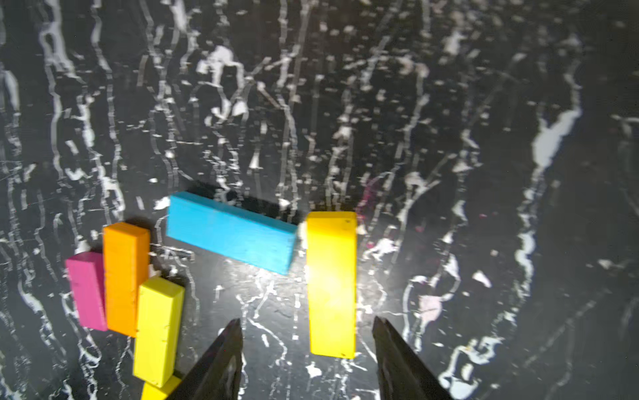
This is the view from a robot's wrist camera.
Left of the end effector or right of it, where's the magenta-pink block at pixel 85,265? The answer is left.
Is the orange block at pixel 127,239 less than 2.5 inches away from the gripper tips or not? No.
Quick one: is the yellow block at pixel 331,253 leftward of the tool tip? No.
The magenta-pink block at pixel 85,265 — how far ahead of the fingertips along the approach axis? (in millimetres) 76 millimetres forward.
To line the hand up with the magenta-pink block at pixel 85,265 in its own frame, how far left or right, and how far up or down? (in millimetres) Go 183 millimetres left and 35 millimetres down.
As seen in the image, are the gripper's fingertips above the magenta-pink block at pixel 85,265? No.
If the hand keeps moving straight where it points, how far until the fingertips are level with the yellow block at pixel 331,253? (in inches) Roughly 1.8 inches.
